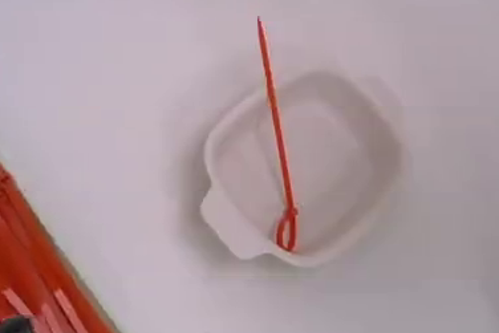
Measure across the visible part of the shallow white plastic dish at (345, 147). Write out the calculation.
True size ≈ 15.3 cm
Edge pixels: (234, 108), (361, 234)
Apparent size = √((361 − 234)² + (234 − 108)²) = 179 px
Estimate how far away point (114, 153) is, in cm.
41.3
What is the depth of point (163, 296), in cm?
38.0
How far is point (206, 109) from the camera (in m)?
0.467
